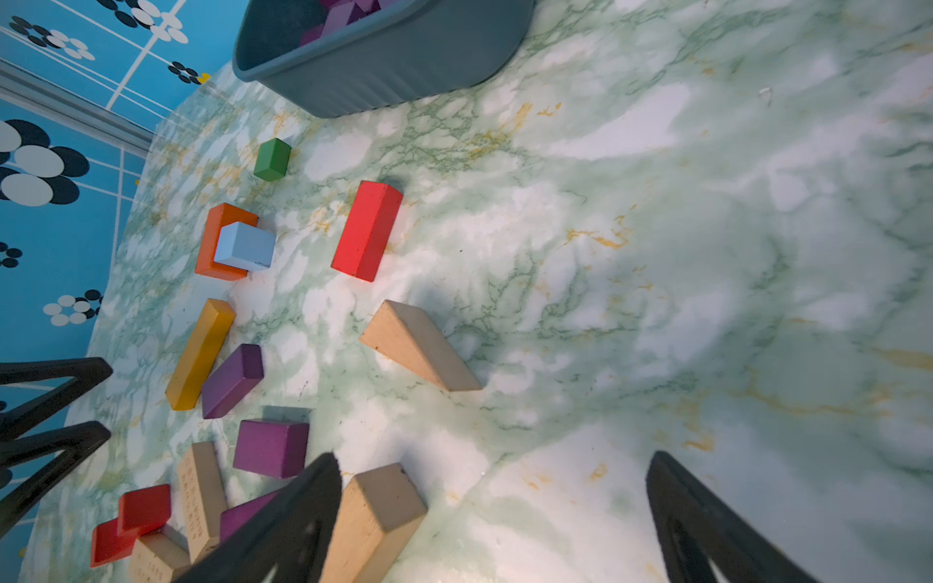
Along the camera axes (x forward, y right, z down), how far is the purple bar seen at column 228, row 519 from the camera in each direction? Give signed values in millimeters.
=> (197, -156, 132)
